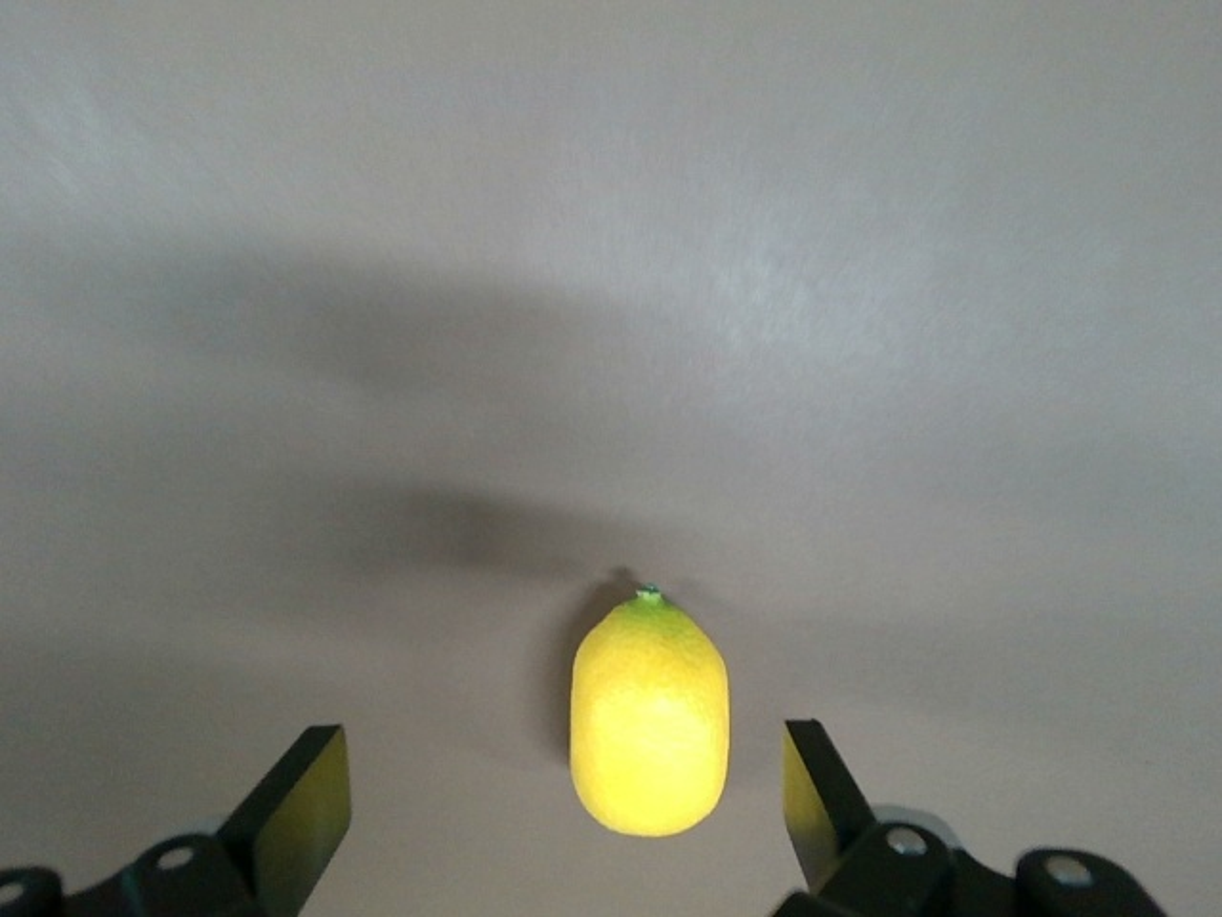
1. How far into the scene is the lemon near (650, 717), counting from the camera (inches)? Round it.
The depth is 9 inches.
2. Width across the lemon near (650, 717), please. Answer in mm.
About 54 millimetres, judging by the image.
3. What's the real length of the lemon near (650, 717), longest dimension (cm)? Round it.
Around 8 centimetres, longest side.
